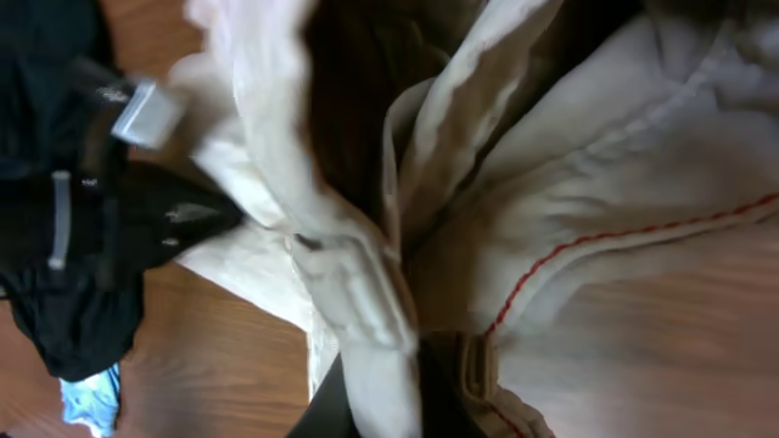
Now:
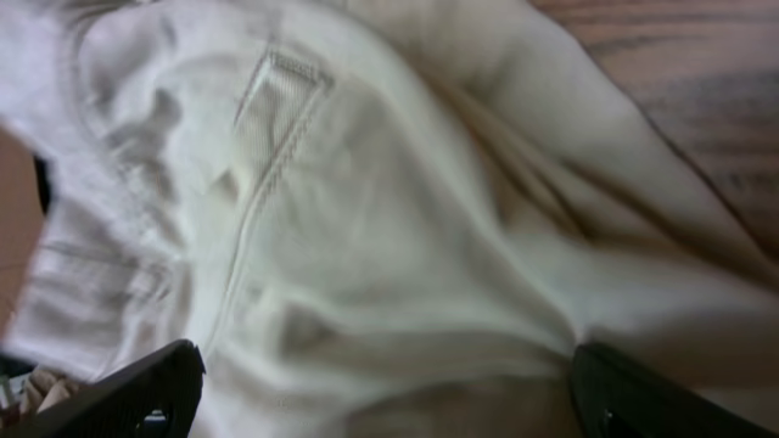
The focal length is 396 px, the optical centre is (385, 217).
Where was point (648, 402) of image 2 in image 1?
on the gripper
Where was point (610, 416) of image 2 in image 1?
on the gripper
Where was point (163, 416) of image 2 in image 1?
on the gripper
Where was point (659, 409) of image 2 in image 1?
on the gripper
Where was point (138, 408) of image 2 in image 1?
on the gripper
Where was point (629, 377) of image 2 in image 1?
on the gripper
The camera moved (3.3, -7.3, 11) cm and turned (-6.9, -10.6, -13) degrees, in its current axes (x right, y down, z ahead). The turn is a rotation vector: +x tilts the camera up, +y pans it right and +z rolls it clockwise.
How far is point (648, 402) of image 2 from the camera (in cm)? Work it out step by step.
Same point in image 1: it moves with the camera, so can't triangulate
Depth ≈ 6.8 cm
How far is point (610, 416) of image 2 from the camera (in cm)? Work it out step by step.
Same point in image 1: it moves with the camera, so can't triangulate
Depth ≈ 8.1 cm
